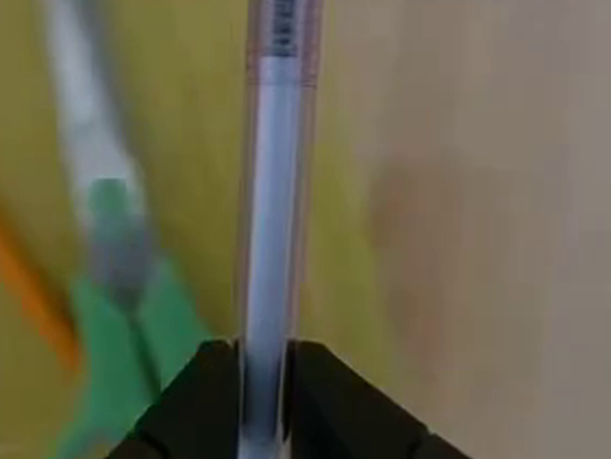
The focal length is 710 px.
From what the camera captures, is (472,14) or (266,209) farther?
(472,14)

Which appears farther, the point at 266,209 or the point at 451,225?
the point at 451,225

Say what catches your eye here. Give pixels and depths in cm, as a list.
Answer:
- green-handled scissors (120, 290): 15.8 cm

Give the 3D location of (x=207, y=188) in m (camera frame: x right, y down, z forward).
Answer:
(-0.024, -0.010, 0.168)

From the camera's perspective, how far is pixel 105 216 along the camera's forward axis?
0.519ft

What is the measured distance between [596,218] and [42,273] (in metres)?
0.134

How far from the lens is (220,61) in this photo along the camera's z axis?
165mm

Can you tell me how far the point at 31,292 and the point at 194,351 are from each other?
4.2 centimetres

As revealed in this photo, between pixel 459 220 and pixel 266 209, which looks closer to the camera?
pixel 266 209

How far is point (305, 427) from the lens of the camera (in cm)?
8.2

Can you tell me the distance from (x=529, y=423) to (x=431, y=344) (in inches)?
1.26

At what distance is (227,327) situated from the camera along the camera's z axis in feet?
0.550

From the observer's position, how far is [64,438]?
0.163 meters

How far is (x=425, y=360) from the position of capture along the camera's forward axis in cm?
17.6

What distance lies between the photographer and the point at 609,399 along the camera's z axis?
183 mm

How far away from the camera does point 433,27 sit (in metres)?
0.173

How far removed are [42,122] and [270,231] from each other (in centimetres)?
9.6

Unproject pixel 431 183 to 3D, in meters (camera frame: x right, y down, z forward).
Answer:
(0.029, -0.011, 0.173)
